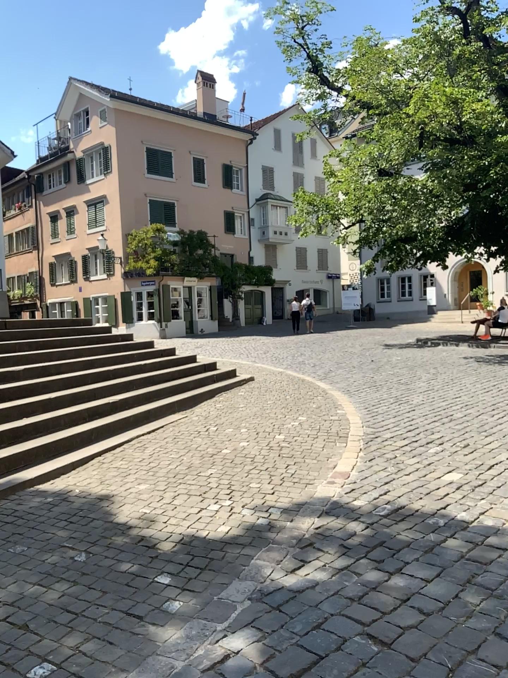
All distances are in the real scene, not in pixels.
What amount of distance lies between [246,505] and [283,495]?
13.6 inches

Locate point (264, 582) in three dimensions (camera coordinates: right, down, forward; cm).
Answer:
(5, 133, 306)

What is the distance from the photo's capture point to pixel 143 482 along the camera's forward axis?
4.68 m

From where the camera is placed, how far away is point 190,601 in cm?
289

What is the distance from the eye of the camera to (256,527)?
3.81m

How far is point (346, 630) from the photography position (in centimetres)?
258

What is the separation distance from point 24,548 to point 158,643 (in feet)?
4.54

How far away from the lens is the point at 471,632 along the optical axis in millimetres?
2521

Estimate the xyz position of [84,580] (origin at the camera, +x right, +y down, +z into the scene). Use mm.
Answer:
(-938, 1337, 3117)

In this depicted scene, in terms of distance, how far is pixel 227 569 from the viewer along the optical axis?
3.22 metres

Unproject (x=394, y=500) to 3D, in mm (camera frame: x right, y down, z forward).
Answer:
(1029, 1208, 4184)

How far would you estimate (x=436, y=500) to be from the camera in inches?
163

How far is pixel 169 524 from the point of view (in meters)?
3.87

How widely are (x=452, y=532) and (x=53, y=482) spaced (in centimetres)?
312

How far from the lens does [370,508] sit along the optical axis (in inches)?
160
